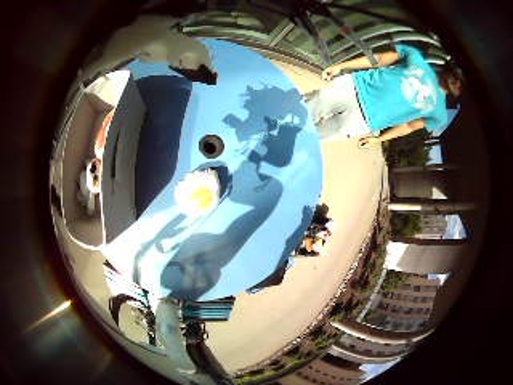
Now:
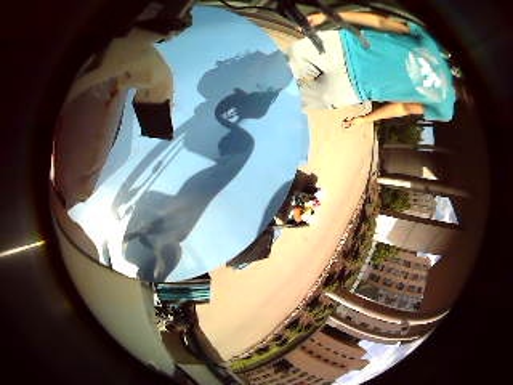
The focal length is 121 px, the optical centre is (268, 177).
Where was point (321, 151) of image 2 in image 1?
[332, 182]
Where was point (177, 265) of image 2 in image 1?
[209, 288]
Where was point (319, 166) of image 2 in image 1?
[330, 196]
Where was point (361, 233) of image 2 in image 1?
[371, 262]
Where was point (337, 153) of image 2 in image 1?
[347, 182]
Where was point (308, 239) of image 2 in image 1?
[317, 268]
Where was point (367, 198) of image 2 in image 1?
[378, 225]
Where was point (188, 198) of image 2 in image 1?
[226, 235]
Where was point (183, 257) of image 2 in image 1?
[216, 282]
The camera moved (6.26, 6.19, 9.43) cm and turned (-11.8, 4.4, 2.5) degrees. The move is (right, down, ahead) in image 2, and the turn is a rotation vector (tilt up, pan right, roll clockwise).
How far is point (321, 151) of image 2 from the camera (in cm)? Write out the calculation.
Match in image 1: (332, 182)
Lens distortion: small
Corrected for the turn = (332, 182) rotated by (11.8, -4.4, -2.5) degrees = (321, 155)
Disparity in y = 155 − 151 = 4 px, too small to triangulate
Depth ≈ 194.4 cm
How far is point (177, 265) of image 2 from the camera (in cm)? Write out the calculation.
Match in image 1: (209, 288)
Lens distortion: too large to triangulate
Depth ≈ 24.8 cm
